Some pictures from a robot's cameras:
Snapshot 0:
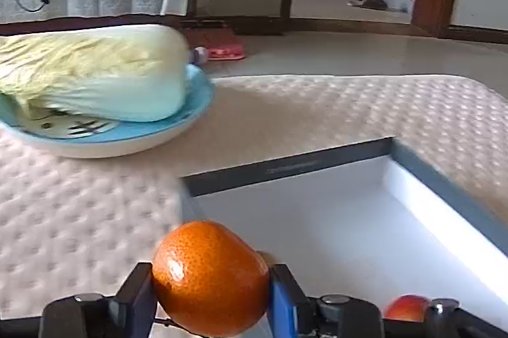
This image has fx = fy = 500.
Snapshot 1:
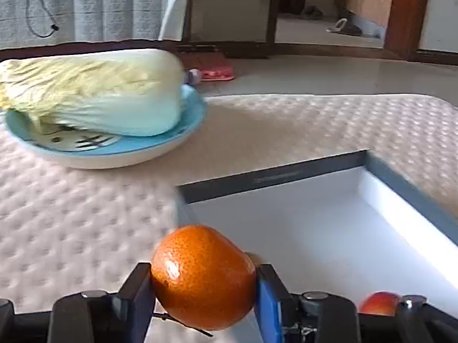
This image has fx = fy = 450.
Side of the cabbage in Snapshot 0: left.
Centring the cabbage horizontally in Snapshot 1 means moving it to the right.
